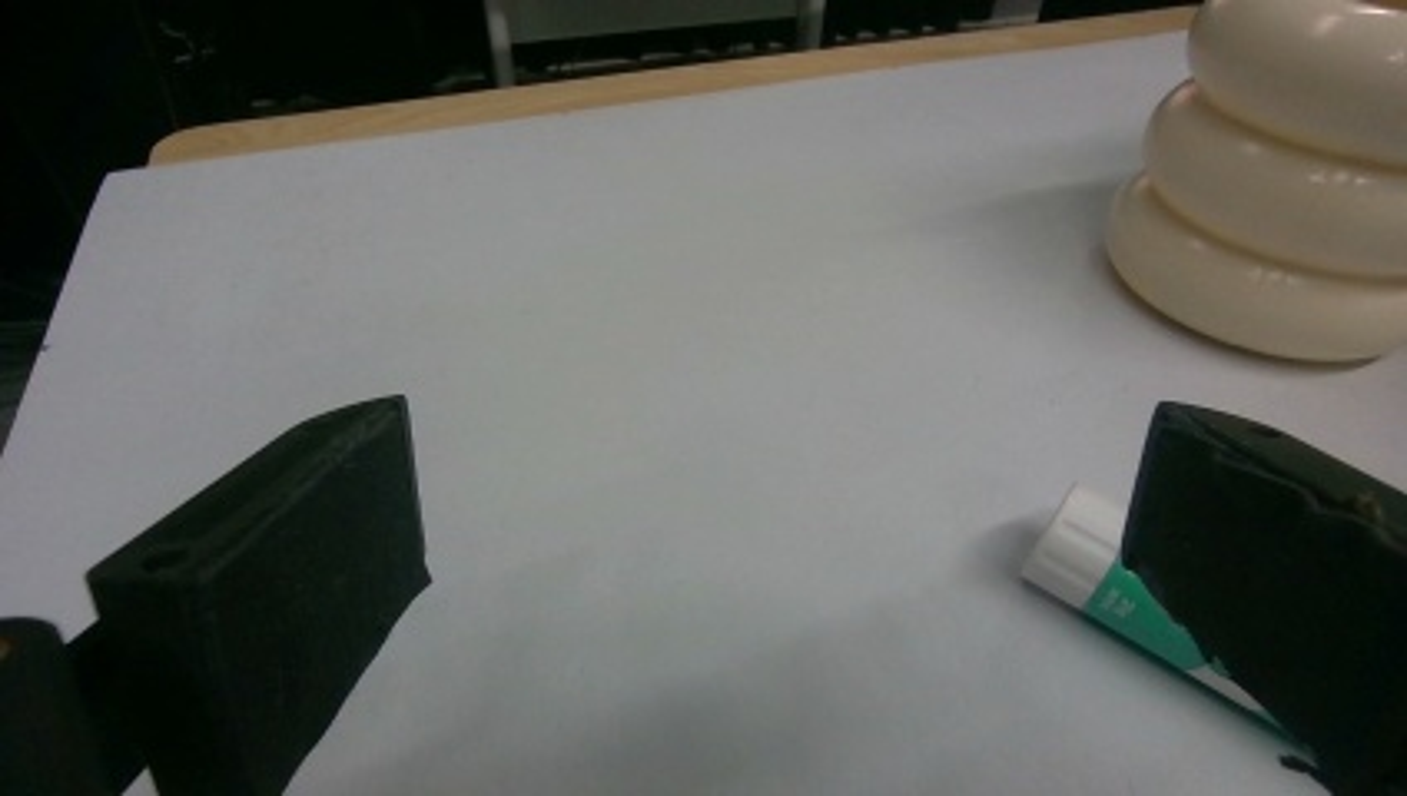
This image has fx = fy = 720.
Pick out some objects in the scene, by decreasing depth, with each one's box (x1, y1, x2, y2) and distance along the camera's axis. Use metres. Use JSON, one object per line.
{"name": "cream ringed vase", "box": [1105, 0, 1407, 362], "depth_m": 0.209}
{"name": "white green tube", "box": [1022, 484, 1274, 726], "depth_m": 0.153}

